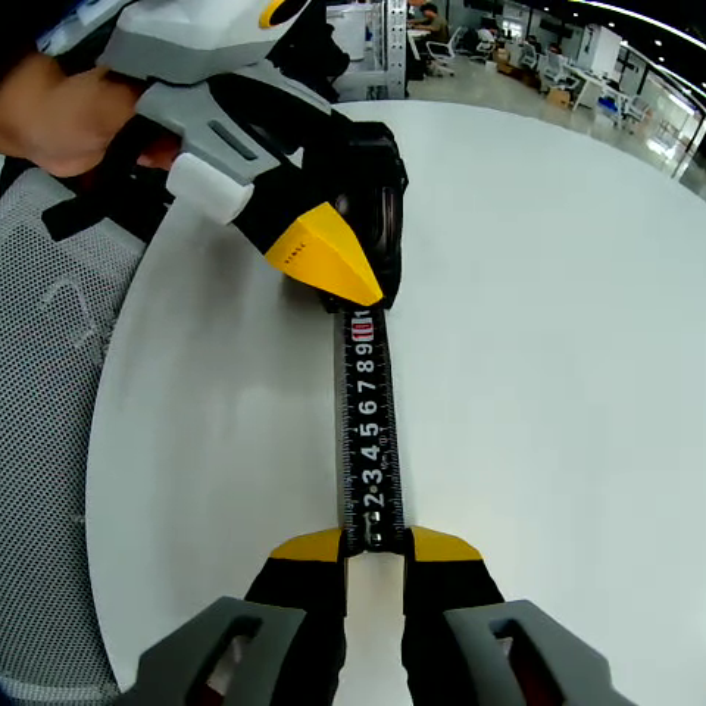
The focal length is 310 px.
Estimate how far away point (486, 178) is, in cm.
21.1
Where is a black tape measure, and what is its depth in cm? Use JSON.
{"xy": [371, 489], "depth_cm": 11.3}
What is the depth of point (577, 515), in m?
0.122
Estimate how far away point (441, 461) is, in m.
0.136
